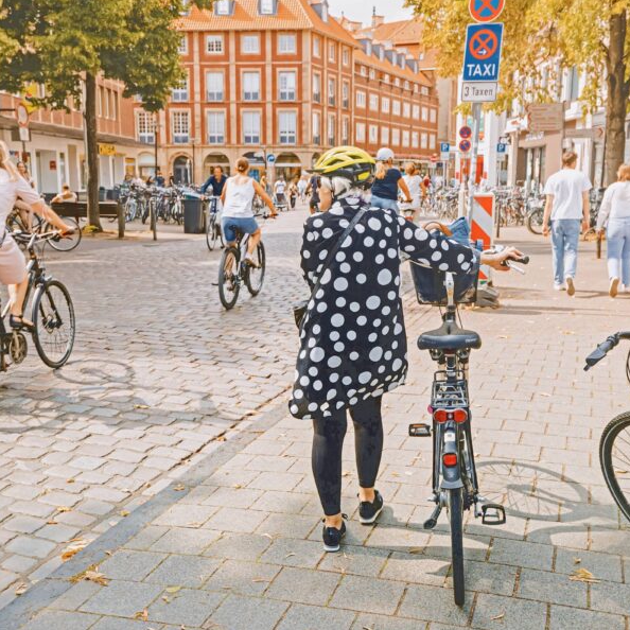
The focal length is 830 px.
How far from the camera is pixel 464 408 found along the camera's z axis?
11.1ft

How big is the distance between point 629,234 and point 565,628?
8.96 m

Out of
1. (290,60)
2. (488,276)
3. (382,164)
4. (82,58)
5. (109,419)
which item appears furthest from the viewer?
(290,60)

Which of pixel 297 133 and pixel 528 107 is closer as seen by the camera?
pixel 528 107

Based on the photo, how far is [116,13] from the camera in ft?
61.7

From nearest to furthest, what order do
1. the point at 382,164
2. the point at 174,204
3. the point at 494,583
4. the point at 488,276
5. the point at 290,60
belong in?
the point at 494,583 < the point at 488,276 < the point at 382,164 < the point at 174,204 < the point at 290,60

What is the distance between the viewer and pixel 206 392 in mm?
6592

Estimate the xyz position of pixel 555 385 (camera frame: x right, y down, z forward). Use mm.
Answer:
(1933, 567, 6670)

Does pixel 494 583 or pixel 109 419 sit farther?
pixel 109 419

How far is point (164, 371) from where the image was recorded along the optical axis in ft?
23.7

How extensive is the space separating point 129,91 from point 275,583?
798 inches

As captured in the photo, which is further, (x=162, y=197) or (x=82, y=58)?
(x=162, y=197)

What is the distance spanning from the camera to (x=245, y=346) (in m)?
8.37

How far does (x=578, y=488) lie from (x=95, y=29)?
1765cm

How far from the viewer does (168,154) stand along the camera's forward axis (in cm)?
7425

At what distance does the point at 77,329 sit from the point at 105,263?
22.1 feet

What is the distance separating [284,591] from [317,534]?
1.91ft

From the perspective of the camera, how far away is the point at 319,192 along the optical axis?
11.7ft

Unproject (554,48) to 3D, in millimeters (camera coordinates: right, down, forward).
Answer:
(5511, -6147, 19094)

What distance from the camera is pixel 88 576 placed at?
352 centimetres

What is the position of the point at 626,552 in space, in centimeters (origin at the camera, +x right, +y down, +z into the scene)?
(140, 106, 372)

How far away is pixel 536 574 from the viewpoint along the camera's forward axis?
350 centimetres

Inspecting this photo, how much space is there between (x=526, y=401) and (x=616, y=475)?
221 cm
